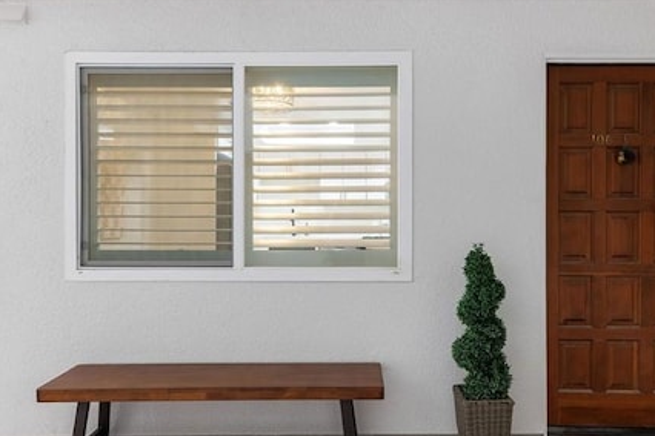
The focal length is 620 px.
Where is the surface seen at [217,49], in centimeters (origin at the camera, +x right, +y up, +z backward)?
(-67, 102, -379)

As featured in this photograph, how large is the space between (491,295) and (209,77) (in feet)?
7.00

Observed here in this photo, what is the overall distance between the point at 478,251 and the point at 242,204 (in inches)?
56.6

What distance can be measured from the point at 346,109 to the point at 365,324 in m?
1.33

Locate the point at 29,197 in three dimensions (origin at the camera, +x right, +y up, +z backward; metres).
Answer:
(-1.80, 0.12, -3.79)

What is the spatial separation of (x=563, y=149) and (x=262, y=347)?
2220 mm

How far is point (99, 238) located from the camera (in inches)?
152

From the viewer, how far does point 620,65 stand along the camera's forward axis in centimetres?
379

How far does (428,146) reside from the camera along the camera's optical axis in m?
3.74

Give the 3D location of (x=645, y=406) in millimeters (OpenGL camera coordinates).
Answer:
(1969, -1168, -3746)

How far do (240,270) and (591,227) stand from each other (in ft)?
7.16

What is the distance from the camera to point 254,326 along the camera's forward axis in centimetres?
374

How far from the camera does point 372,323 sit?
12.2ft

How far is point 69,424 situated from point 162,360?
0.67 m

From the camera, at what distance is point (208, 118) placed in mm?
3845

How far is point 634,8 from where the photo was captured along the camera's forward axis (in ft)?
12.2

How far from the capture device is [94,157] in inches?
152

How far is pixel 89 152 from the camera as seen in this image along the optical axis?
3.86m
